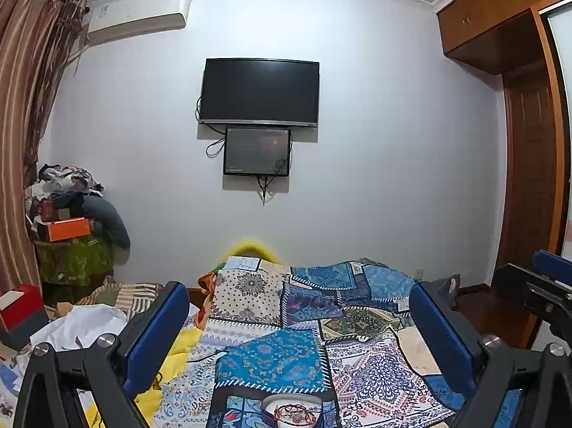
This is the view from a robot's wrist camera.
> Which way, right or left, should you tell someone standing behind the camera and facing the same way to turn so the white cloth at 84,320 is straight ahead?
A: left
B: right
A
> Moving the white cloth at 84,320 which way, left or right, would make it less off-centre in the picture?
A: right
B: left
A
